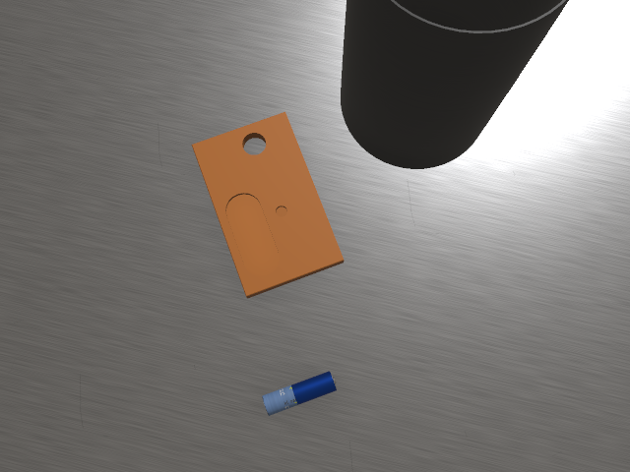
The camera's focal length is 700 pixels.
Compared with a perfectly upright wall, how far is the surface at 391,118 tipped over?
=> 1 degree.
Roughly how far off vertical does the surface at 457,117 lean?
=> 1 degree.
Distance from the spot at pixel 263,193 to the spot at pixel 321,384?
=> 14.4 centimetres.
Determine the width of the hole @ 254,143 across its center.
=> 1.8 centimetres.
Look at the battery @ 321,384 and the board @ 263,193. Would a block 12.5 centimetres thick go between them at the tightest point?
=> Nope.
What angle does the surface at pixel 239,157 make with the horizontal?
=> 0 degrees.
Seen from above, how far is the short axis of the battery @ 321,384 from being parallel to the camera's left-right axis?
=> 69 degrees.
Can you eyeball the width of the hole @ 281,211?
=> 0.8 centimetres.
